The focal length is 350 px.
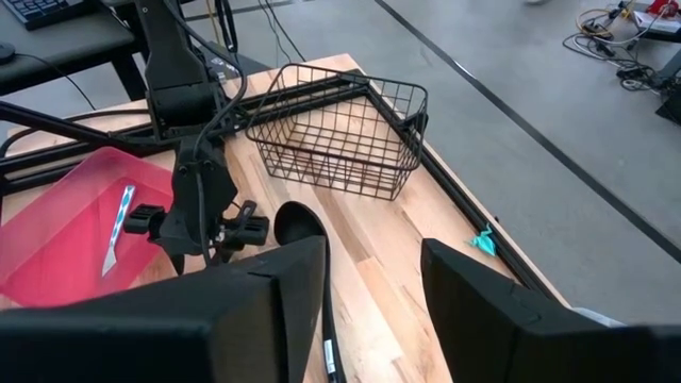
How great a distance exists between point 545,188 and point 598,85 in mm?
1235

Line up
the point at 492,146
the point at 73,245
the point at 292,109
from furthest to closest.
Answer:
the point at 492,146 → the point at 292,109 → the point at 73,245

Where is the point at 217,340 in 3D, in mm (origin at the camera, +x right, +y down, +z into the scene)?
(-13, 16, 38)

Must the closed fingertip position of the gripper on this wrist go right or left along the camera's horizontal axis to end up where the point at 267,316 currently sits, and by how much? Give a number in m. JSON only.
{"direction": "left", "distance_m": 0.023}

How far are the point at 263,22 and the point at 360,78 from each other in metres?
2.30

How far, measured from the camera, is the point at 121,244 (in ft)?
1.82

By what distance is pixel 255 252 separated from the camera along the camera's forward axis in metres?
0.55

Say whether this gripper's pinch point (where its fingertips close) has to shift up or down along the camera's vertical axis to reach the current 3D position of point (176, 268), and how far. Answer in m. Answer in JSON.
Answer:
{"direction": "down", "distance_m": 0.087}

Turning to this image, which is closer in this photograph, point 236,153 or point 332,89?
point 236,153

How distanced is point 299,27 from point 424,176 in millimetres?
2466

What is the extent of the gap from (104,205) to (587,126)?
8.451 feet

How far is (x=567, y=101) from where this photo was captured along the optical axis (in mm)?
2330

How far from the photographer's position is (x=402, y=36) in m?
2.74

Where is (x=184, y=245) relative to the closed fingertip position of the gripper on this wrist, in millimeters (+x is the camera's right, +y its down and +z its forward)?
(-189, 41, 288)

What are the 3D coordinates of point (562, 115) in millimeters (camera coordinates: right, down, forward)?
(1443, -505, 2237)

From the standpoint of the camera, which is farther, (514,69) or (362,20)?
(362,20)

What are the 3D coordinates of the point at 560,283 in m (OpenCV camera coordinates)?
(0.965, 0.397, 1.511)

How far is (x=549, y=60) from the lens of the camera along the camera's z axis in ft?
8.68

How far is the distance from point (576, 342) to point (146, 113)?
856 millimetres

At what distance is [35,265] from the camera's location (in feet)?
1.73

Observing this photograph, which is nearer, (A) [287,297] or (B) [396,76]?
(A) [287,297]

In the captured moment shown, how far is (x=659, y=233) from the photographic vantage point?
170.0cm

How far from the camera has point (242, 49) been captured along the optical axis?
2.45m

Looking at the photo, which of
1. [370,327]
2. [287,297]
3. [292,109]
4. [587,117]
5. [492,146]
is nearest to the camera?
[287,297]

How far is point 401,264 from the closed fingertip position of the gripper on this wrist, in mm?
475

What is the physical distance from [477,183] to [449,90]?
2.657 feet

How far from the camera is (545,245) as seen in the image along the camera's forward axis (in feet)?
5.33
